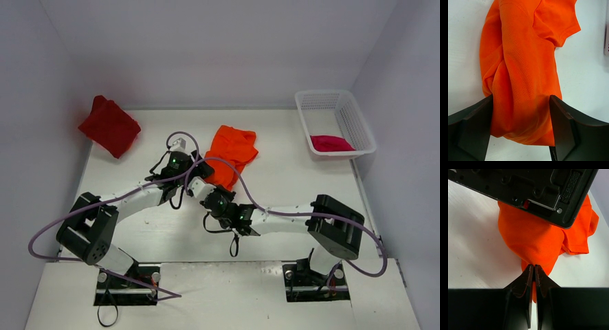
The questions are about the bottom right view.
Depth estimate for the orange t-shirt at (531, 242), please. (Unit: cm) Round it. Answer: It's about 14 centimetres away.
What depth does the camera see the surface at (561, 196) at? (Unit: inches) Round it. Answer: About 3 inches from the camera.
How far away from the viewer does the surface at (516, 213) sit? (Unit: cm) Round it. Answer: Roughly 14 centimetres.
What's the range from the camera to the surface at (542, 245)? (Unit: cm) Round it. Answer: I'd estimate 15 centimetres.
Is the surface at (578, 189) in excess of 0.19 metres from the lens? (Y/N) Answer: N
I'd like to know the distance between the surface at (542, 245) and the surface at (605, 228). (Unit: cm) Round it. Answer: About 48 centimetres, straight-line.
